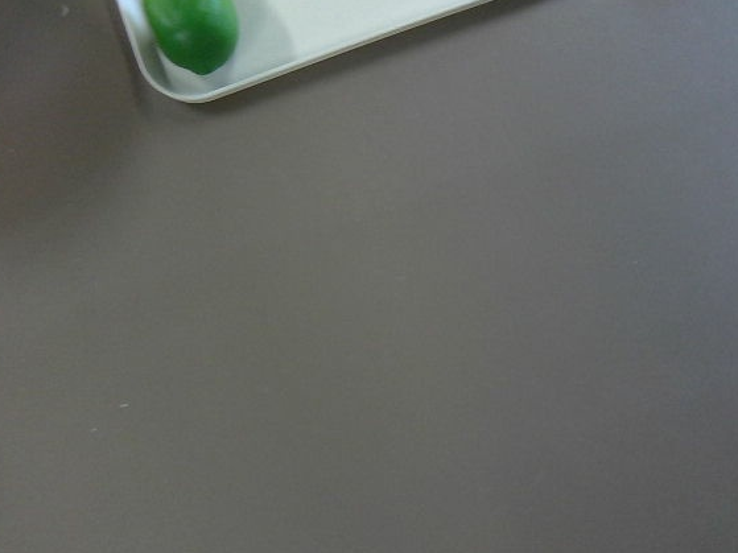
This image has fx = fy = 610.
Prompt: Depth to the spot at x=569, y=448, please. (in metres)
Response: 0.351 m

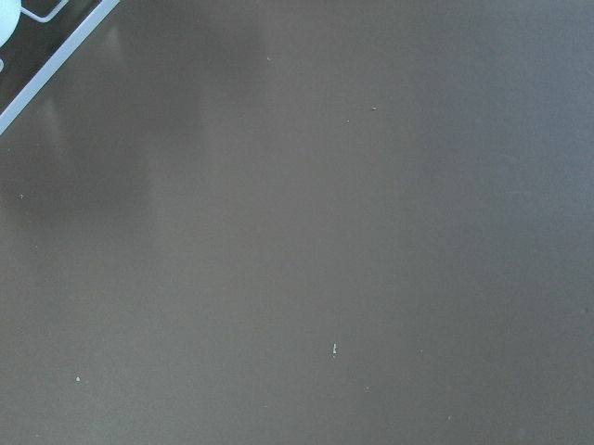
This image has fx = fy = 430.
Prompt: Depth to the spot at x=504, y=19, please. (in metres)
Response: 0.334 m

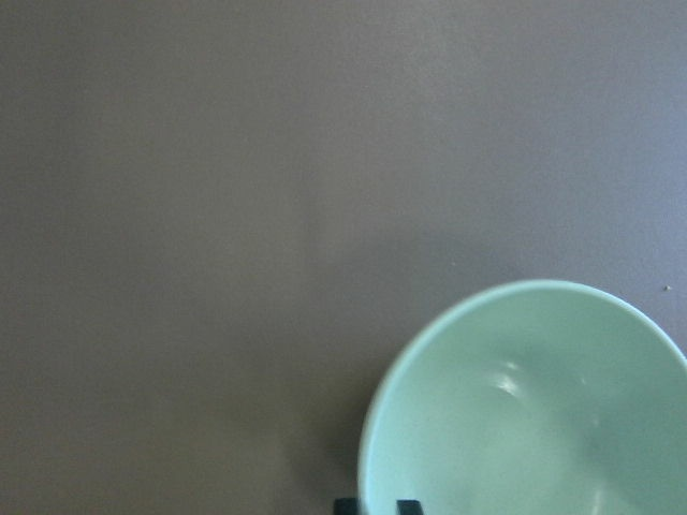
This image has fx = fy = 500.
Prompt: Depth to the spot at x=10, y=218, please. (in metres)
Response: 0.195 m

